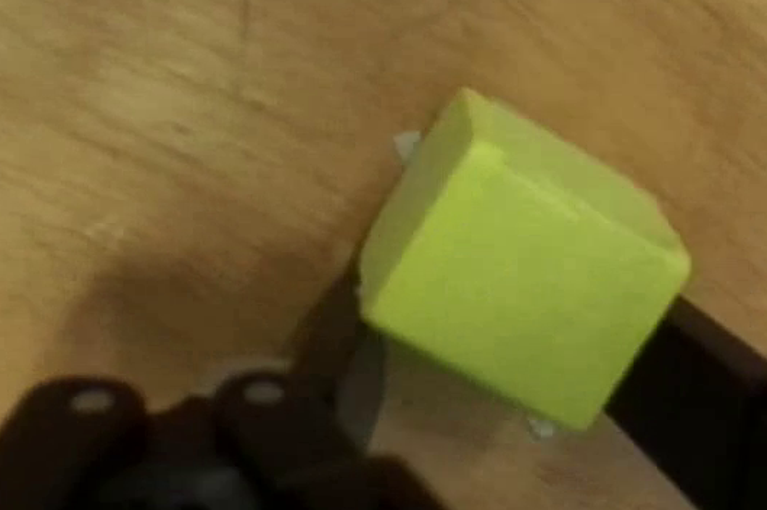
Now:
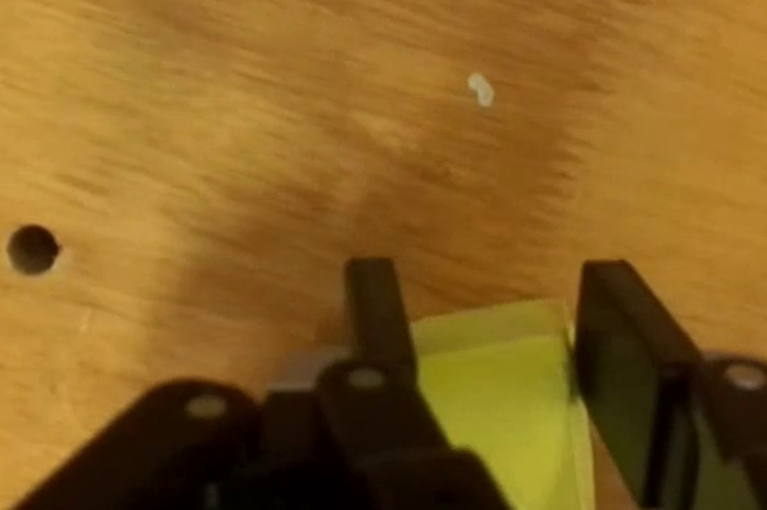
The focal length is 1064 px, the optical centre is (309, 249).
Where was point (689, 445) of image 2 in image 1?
on the gripper
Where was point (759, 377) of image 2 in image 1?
on the gripper
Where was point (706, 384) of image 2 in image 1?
on the gripper
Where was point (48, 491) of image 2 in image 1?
on the gripper
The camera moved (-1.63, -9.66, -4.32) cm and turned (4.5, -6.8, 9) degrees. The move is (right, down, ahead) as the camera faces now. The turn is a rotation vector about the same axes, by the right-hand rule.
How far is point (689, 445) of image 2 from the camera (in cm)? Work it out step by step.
Same point in image 1: it moves with the camera, so can't triangulate
Depth by eye ~ 12.7 cm
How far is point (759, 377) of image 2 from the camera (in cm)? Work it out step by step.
Same point in image 1: it moves with the camera, so can't triangulate
Depth by eye ~ 13.0 cm
